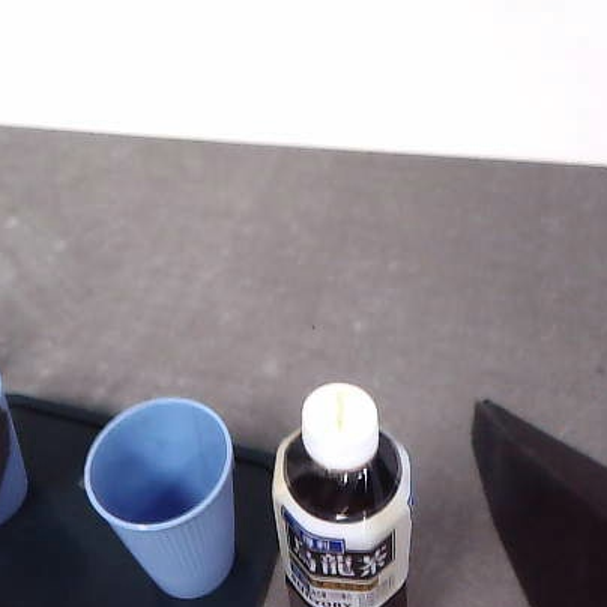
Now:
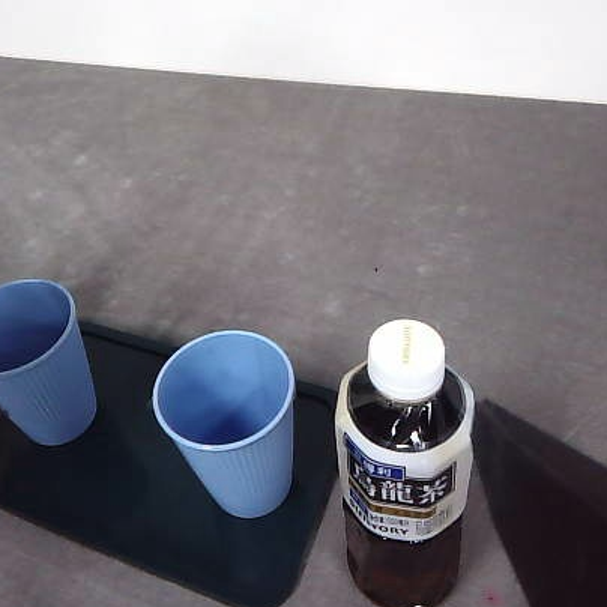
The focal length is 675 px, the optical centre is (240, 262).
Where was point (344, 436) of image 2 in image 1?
[282, 509]
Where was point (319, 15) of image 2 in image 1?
[249, 79]
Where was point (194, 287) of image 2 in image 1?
[130, 352]
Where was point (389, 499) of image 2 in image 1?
[331, 573]
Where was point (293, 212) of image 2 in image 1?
[230, 272]
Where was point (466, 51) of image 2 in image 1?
[390, 113]
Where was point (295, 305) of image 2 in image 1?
[233, 367]
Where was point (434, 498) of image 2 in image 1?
[375, 569]
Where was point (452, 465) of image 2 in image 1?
[391, 534]
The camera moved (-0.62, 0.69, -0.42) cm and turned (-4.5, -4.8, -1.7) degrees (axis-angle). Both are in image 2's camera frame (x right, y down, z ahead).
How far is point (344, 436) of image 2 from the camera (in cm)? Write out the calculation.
Same point in image 1: (282, 509)
Lens distortion: small
Corrected for the turn = (282, 509) rotated by (4.5, 4.8, 1.7) degrees = (331, 454)
Parallax in y = 454 - 436 = 18 px
Pixels from centre = 454 - 262 = 192 px
Depth = (focal length * move down - pixels from centre * move ahead) / parallax = (675 * 0.69 - 192 * (-0.42)) / 18 = (465.75 - (-80.64)) / 18 = 546.39 / 18 = 30.4 cm
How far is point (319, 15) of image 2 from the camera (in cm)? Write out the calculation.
Same point in image 1: (249, 79)
Lens distortion: small
Corrected for the turn = (249, 79) rotated by (4.5, 4.8, 1.7) degrees = (313, 21)
Parallax in x = 313 - 319 = -6 px, too small to triangulate
Depth by eye: about 76.1 cm
